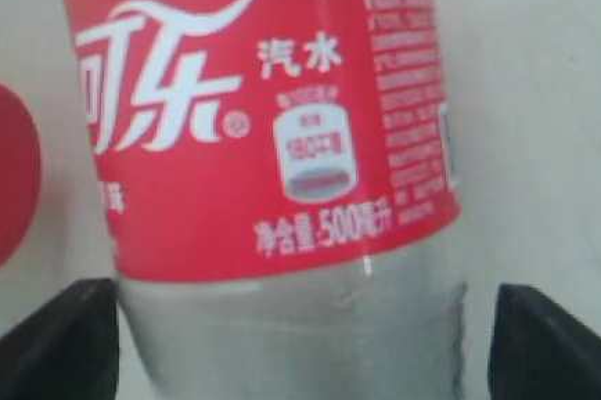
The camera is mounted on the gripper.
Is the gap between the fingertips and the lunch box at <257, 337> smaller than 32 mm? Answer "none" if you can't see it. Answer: none
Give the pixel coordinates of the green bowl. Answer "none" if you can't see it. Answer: none
